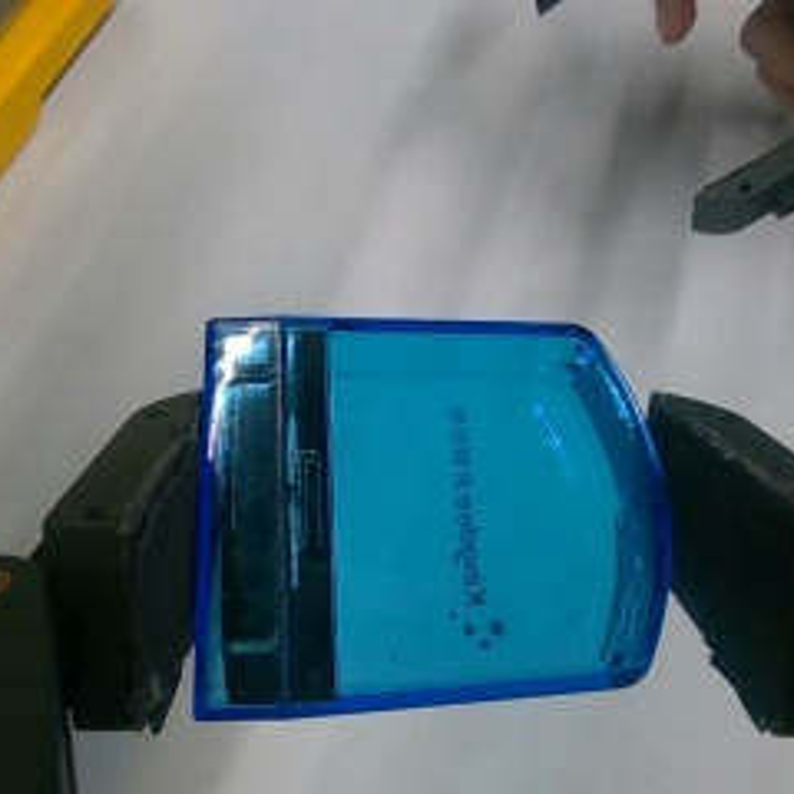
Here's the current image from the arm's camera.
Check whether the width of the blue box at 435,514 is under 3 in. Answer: yes
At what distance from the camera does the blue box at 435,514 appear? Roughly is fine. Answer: 3 in.
